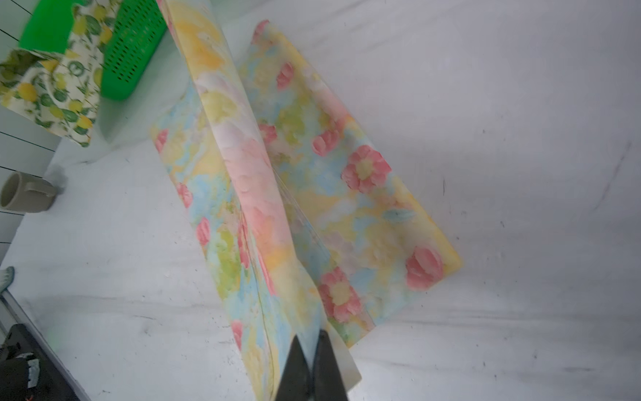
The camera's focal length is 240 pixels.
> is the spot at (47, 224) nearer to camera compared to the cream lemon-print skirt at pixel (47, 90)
No
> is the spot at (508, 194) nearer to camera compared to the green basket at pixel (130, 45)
Yes
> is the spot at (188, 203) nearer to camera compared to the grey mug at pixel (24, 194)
Yes
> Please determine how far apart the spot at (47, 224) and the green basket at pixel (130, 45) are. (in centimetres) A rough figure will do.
34
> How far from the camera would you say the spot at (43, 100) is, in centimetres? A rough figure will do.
34
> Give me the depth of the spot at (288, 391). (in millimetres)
64
